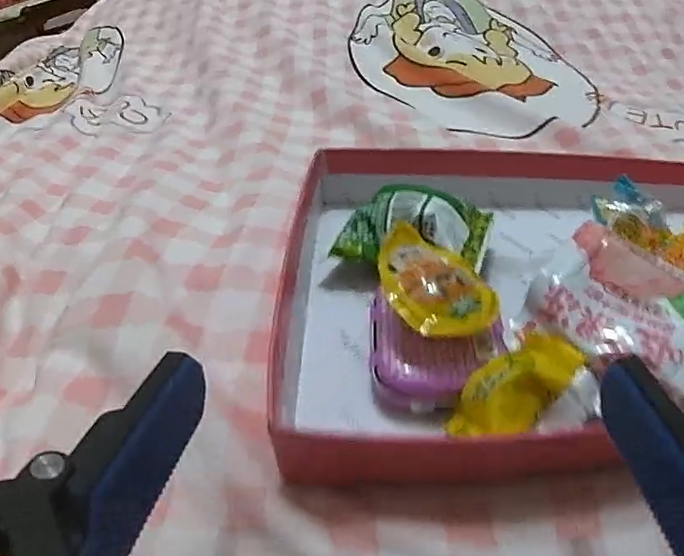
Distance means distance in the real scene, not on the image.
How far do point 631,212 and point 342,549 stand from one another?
7.60 inches

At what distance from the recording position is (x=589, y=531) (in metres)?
0.13

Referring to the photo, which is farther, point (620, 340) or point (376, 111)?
point (376, 111)

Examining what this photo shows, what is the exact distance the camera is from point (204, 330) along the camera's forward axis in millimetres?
205

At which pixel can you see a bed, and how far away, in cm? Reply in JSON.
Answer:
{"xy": [105, 247], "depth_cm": 24.3}

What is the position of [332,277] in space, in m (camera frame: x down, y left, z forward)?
(0.000, 0.005, 0.234)

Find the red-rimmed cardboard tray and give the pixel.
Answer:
(288, 330)

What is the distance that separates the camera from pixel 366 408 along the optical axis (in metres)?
0.17

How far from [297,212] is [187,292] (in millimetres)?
61

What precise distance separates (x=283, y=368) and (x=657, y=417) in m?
0.11

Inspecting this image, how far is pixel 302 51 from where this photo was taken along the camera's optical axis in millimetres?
492

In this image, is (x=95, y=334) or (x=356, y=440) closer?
(x=356, y=440)

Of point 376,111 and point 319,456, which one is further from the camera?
point 376,111

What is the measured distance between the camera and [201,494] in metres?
0.15

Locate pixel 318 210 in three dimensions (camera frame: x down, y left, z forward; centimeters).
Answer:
(-3.5, 1.2, 26.7)

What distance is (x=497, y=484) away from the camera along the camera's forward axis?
0.15 meters

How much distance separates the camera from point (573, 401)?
0.15 metres

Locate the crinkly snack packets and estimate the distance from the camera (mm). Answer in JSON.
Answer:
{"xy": [630, 313], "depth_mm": 164}

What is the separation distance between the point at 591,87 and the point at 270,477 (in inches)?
19.83

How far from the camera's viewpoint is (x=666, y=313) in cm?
16.0
